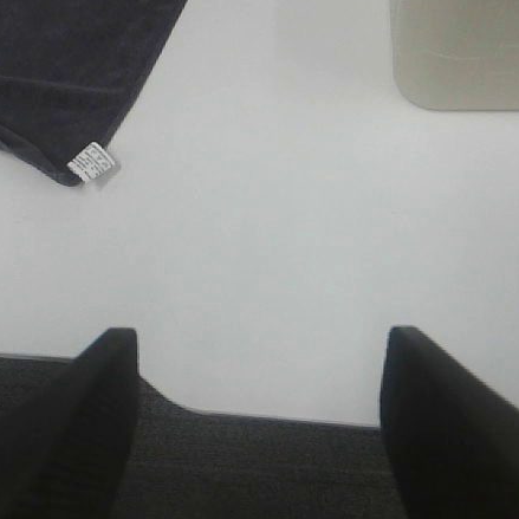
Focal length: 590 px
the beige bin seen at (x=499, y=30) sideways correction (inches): right by 5.4
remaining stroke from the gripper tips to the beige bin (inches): 9.5
